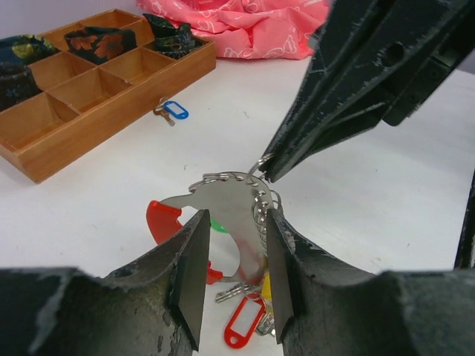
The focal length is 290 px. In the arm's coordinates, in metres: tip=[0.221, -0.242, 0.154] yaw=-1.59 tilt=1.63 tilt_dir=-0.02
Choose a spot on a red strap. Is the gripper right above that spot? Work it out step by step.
Red strap: at (163, 220)
Going straight down, the gripper lands at: (239, 309)
Gap right in the image ≈ -0.046 m
Gap up in the image ≈ 0.016 m
Image right, in the arm's axes = (cos(yaw), sin(yaw)) = (cos(-1.59), sin(-1.59)) = (-0.019, -1.000)
Image up, in the arm's axes = (-sin(yaw), cos(yaw)) = (1.000, -0.019)
Move = gap right × image right + gap up × image up = -0.046 × (-0.019, -1.000) + 0.016 × (1.000, -0.019) = (0.017, 0.046) m
Goal = tip + move = (0.221, -0.242) + (0.017, 0.046) = (0.238, -0.196) m
Distance to move = √(0.017² + 0.046²) = 0.049 m
Lined up (within 0.02 m)? 0.049 ≥ 0.02, so no
